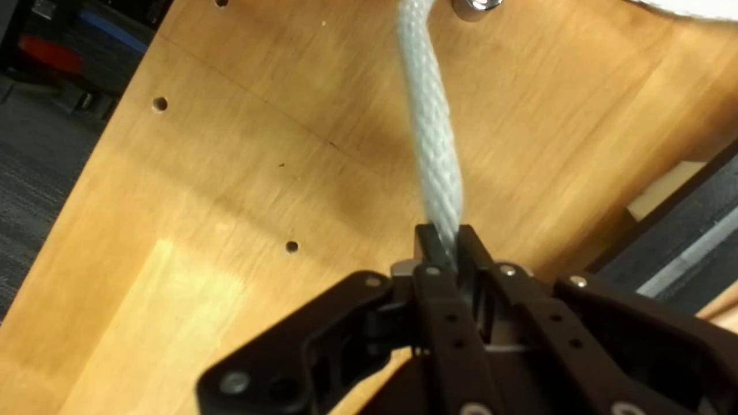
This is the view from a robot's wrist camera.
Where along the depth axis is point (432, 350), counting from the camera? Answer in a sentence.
The estimated depth of point (432, 350) from the camera is 0.086 metres.
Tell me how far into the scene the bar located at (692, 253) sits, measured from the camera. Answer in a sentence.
Relative to the camera, the bar located at (692, 253) sits at a depth of 0.285 metres.
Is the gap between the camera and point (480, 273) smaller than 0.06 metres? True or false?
false
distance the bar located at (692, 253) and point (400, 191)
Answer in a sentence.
The actual distance between the bar located at (692, 253) and point (400, 191) is close to 0.201 metres.
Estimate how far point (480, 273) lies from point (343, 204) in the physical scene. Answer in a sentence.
Point (480, 273) lies at a distance from point (343, 204) of about 0.184 metres.
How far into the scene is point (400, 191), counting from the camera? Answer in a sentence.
The picture puts point (400, 191) at a depth of 0.306 metres.
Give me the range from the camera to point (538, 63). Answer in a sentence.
The picture puts point (538, 63) at a depth of 0.290 metres.
